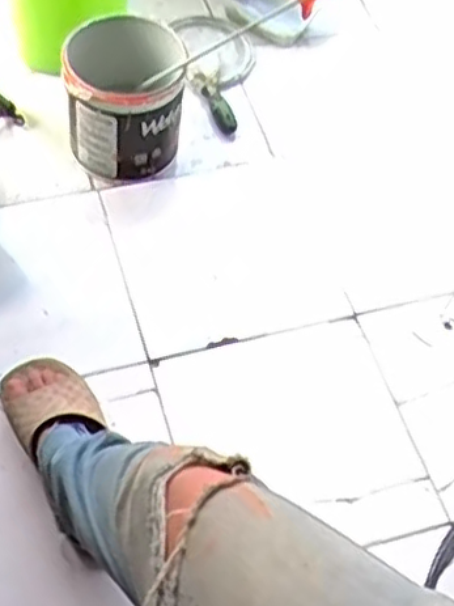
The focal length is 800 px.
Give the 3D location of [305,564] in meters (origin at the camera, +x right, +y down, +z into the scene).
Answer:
(0.043, 0.144, 0.449)

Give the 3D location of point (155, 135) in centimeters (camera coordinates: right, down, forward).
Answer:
(-11.2, -26.0, 123.8)

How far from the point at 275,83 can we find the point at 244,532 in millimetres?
1132

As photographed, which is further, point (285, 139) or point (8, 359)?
point (285, 139)

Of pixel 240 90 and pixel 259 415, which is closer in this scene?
pixel 259 415

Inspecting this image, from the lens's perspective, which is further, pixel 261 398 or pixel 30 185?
pixel 30 185

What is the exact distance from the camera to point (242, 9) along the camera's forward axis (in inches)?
61.38

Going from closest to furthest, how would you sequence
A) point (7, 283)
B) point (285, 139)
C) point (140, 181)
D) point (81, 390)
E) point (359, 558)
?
point (359, 558), point (81, 390), point (7, 283), point (140, 181), point (285, 139)

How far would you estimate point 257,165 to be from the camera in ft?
4.53

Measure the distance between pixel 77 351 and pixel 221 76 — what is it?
0.66 m

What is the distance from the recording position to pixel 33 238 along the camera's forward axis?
129.2 centimetres

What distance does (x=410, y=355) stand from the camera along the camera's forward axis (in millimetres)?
1103

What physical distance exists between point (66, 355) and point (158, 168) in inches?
15.69

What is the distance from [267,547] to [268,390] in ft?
1.95

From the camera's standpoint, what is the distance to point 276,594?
432 millimetres

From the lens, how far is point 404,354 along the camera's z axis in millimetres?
1103

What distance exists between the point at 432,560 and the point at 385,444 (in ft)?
0.49

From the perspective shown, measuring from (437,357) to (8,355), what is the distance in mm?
576

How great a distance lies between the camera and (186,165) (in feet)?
4.38

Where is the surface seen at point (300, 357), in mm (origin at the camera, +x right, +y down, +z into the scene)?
(98, 73, 1085)

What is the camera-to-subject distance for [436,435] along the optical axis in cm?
104.3

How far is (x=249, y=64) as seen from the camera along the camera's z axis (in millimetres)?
1481

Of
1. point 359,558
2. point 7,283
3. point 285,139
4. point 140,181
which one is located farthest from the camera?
point 285,139
